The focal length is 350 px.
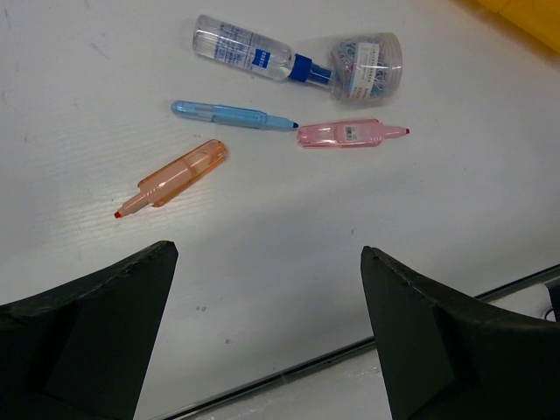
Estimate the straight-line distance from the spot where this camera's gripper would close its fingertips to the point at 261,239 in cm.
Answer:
18.1

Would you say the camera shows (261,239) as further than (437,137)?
No

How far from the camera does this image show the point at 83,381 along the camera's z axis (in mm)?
83

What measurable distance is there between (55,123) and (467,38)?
42.2 cm

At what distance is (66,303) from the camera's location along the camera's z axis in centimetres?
8.1

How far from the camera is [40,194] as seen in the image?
0.964 feet

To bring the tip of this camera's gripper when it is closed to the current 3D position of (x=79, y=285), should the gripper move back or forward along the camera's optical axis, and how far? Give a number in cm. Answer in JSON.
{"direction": "back", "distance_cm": 5.5}

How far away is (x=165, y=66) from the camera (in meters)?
0.313

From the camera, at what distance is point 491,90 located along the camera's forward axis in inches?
14.82

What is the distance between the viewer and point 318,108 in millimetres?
340

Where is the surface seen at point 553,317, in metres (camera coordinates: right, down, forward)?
(0.311, 0.118, 0.387)

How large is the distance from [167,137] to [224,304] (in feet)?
0.537

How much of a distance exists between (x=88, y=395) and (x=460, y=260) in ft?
1.231

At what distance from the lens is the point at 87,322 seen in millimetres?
84

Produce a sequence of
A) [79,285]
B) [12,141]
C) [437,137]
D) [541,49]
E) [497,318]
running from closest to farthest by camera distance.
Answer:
[497,318], [79,285], [12,141], [437,137], [541,49]

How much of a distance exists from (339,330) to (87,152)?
29.0 centimetres

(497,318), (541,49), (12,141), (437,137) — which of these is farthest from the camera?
(541,49)

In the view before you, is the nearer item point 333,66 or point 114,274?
point 114,274

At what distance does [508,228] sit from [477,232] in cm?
4.1

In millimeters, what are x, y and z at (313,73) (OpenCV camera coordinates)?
(31, -130, 318)

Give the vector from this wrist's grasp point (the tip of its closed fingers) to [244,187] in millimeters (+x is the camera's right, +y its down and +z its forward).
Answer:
(-28, -41, 177)

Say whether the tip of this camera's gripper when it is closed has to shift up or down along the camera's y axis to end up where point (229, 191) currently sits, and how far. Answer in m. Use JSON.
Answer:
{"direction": "up", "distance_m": 0.037}

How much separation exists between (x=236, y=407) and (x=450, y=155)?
335mm

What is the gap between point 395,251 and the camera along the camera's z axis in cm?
35.6

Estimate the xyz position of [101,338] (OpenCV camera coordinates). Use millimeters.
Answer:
(-48, 34, 91)

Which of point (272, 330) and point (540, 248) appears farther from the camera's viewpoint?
point (540, 248)

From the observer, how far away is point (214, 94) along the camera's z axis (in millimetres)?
321
